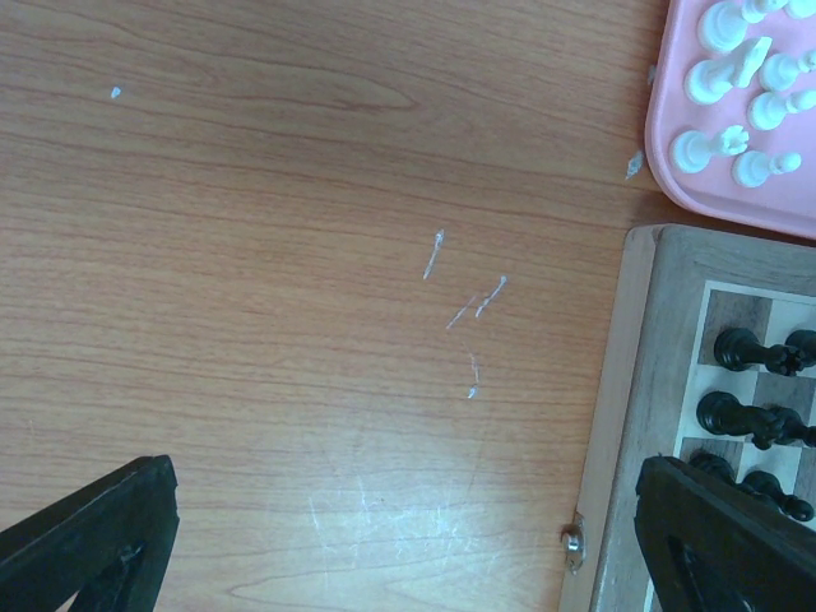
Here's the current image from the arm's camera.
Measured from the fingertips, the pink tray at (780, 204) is twenty-three centimetres away.
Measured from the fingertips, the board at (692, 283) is sixteen centimetres away.
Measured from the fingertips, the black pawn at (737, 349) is seventeen centimetres away.
